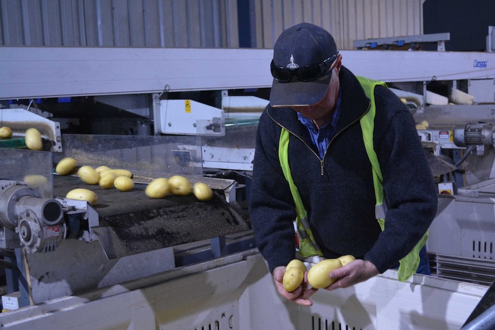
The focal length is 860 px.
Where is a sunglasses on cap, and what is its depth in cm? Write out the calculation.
Pixel: (302, 70)
Edge pixels: (272, 76), (331, 66)
Size in the image = sqrt((331 - 272)^2 + (76 - 66)^2) = 60 px
True size: about 15.0 cm
Depth = focal length * true size / size in the image = 860 * 15.0 / 60 = 215.0 cm
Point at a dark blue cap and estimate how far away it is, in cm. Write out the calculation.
Pixel: (301, 55)
Edge pixels: (292, 105), (311, 24)
Size in the image = sqrt((311 - 292)^2 + (105 - 24)^2) = 83 px
True size: about 21.1 cm
Depth = focal length * true size / size in the image = 860 * 21.1 / 83 = 218.6 cm
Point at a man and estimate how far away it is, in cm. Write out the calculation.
Pixel: (336, 167)
Edge pixels: (300, 25), (364, 280)
Size in the image = sqrt((364 - 300)^2 + (280 - 25)^2) = 263 px
True size: about 70.3 cm
Depth = focal length * true size / size in the image = 860 * 70.3 / 263 = 229.9 cm
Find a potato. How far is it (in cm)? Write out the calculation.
Pixel: (323, 273)
Edge pixels: (310, 284), (337, 259)
Size in the image = sqrt((337 - 310)^2 + (284 - 259)^2) = 37 px
True size: about 9.7 cm
Depth = focal length * true size / size in the image = 860 * 9.7 / 37 = 225.5 cm
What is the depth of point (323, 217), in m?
2.393
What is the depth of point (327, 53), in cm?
216.2
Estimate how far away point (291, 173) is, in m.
2.374
